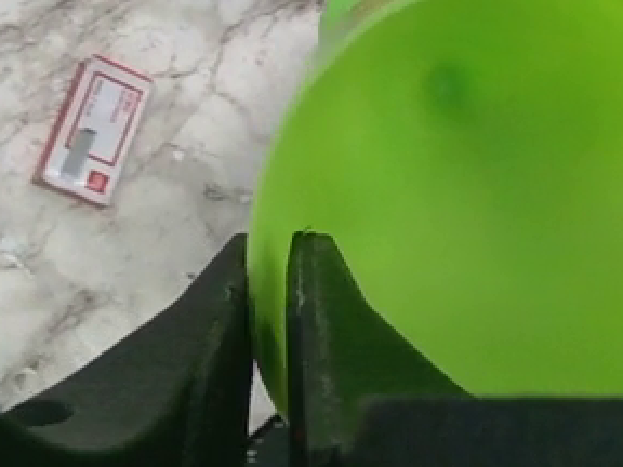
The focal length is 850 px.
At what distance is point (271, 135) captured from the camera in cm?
49.0

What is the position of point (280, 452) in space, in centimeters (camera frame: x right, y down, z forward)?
(-0.2, 1.1, 4.2)

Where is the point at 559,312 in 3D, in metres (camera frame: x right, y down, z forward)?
(0.050, 0.016, 0.172)

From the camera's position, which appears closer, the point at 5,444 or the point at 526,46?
the point at 5,444

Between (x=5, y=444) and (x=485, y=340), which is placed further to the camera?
(x=485, y=340)

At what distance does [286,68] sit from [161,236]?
126 mm

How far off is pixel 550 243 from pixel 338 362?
0.332 feet

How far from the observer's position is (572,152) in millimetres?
174

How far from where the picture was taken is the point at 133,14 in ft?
1.480

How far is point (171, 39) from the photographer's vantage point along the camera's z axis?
1.513 feet

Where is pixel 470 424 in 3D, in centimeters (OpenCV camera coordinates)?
(0.6, 0.8, 3.5)

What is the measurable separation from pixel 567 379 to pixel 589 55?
0.061 m

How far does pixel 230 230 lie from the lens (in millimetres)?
475

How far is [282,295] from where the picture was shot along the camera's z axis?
110 mm

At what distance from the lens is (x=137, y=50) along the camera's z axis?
45.1 centimetres

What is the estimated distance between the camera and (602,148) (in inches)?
6.64

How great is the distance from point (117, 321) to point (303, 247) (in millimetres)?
330

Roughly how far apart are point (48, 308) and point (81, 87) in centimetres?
11.1

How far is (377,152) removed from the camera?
18.3 cm
